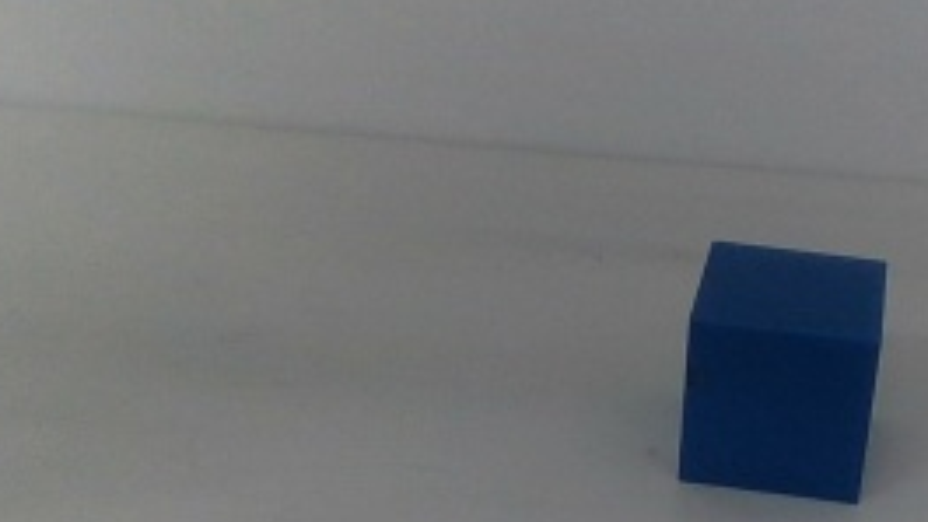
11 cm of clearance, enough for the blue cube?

Yes.

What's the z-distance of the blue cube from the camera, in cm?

Along the camera's viewing axis, the blue cube is 43.0 cm out.

